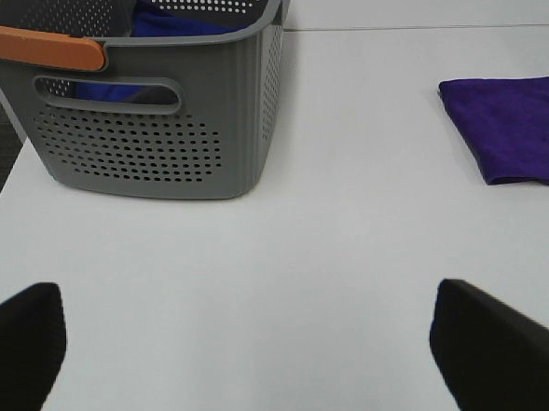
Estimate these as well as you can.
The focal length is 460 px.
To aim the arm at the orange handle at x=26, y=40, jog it 0.15 meters to the left and 0.06 meters up.
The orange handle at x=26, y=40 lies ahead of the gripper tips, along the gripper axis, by 0.24 meters.
